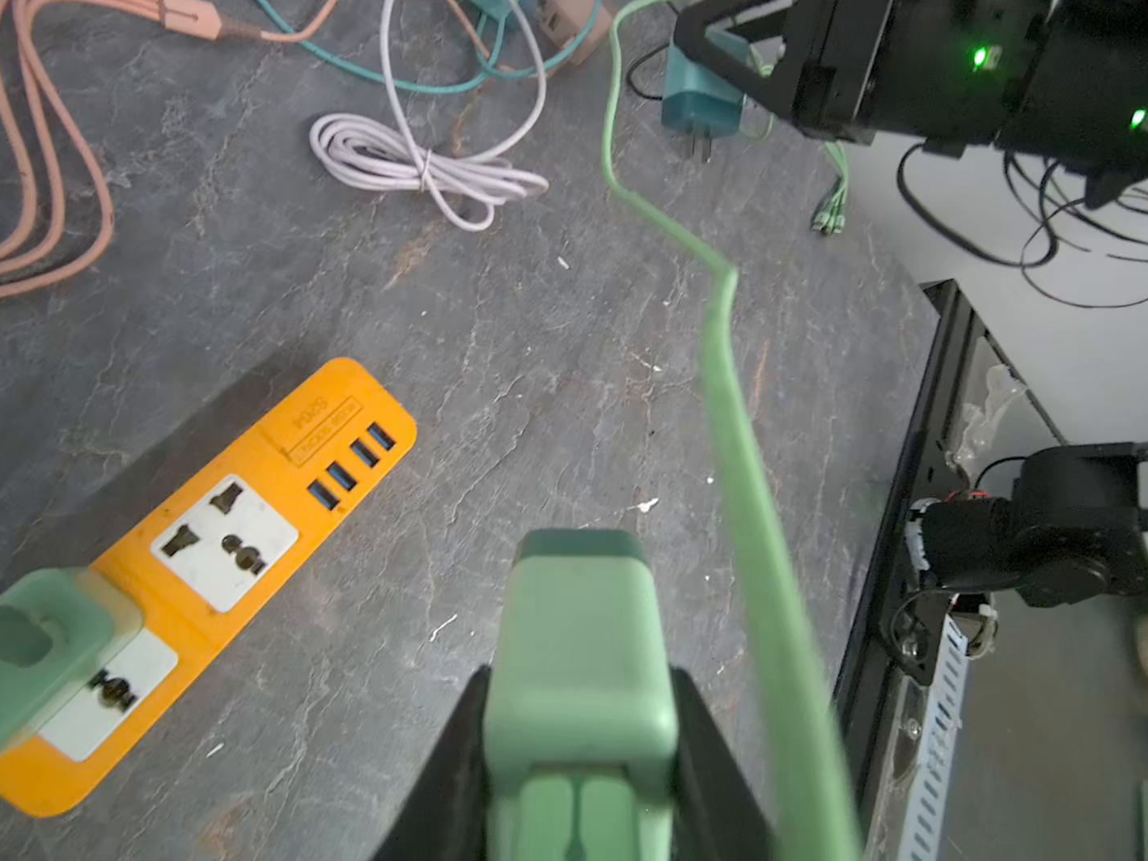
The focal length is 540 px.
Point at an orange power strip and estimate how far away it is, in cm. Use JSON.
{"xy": [211, 555], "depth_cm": 19.3}
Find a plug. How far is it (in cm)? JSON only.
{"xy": [702, 100], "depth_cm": 28.8}
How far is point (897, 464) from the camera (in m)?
0.474
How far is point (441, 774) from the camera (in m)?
0.068
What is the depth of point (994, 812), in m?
0.418
